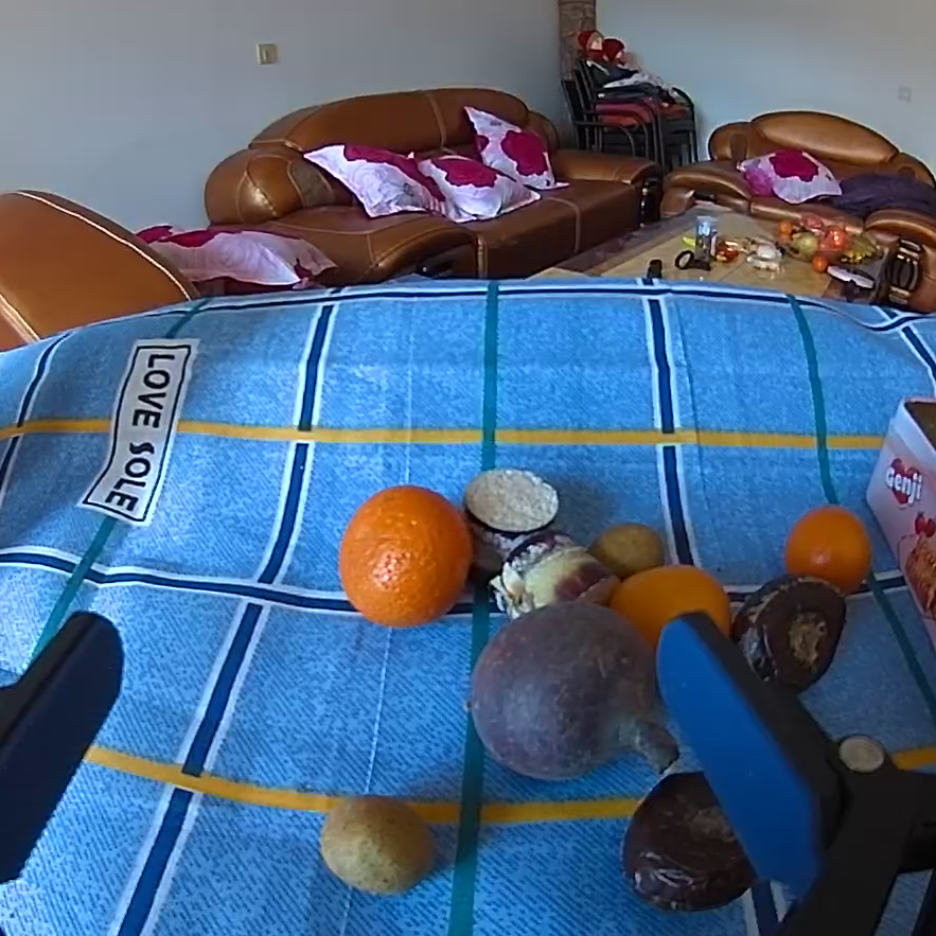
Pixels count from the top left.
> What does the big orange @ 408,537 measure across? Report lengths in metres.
0.042
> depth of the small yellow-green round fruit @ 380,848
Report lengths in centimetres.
12.5
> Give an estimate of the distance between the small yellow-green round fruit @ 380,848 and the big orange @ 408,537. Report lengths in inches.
3.7
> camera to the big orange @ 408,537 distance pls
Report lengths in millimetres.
196
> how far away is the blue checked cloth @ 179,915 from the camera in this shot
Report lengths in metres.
0.123
